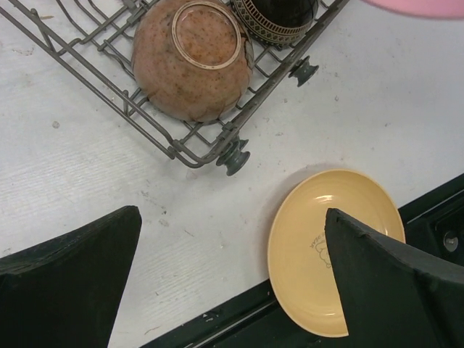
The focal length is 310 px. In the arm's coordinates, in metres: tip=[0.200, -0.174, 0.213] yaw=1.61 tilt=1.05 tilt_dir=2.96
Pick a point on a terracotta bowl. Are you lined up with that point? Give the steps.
Terracotta bowl: at (191, 61)
Where the gripper would land if it went straight down: (171, 214)
Offset right in the picture ≈ 0.001 m
Offset up in the picture ≈ 0.135 m
Picture right, in the arm's axes = (cos(yaw), sin(yaw)) = (cos(1.61), sin(1.61)) = (-0.039, 0.999)
Picture up, in the arm's axes = (-sin(yaw), cos(yaw)) = (-0.999, -0.039)
Move = offset right · picture right + offset up · picture up = 0.001 · (-0.039, 0.999) + 0.135 · (-0.999, -0.039) = (-0.135, -0.004) m
New position = tip + move = (0.200, -0.174) + (-0.135, -0.004) = (0.065, -0.178) m
Length of the move = √((-0.135)² + (-0.004)²) = 0.135 m
Lined up (within 0.02 m)? 0.135 ≥ 0.02, so no
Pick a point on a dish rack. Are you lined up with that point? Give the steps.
Dish rack: at (198, 143)
Where the gripper would land if it went straight down: (171, 214)
Offset right in the picture ≈ 0.026 m
Offset up in the picture ≈ 0.080 m
Picture right, in the arm's axes = (cos(yaw), sin(yaw)) = (cos(1.61), sin(1.61)) = (-0.039, 0.999)
Picture up, in the arm's axes = (-sin(yaw), cos(yaw)) = (-0.999, -0.039)
Move = offset right · picture right + offset up · picture up = 0.026 · (-0.039, 0.999) + 0.080 · (-0.999, -0.039) = (-0.081, 0.023) m
New position = tip + move = (0.200, -0.174) + (-0.081, 0.023) = (0.119, -0.151) m
Length of the move = √((-0.081)² + 0.023²) = 0.084 m
Lined up (within 0.02 m)? 0.084 ≥ 0.02, so no
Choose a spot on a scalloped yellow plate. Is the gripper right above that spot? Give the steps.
Scalloped yellow plate: at (341, 188)
Where the gripper would land if it went straight down: (171, 214)
Offset right in the picture ≈ 0.210 m
Offset up in the picture ≈ 0.035 m
Picture right, in the arm's axes = (cos(yaw), sin(yaw)) = (cos(1.61), sin(1.61)) = (-0.039, 0.999)
Picture up, in the arm's axes = (-sin(yaw), cos(yaw)) = (-0.999, -0.039)
Move = offset right · picture right + offset up · picture up = 0.210 · (-0.039, 0.999) + 0.035 · (-0.999, -0.039) = (-0.043, 0.208) m
New position = tip + move = (0.200, -0.174) + (-0.043, 0.208) = (0.157, 0.034) m
Length of the move = √((-0.043)² + 0.208²) = 0.212 m
Lined up (within 0.02 m)? 0.212 ≥ 0.02, so no
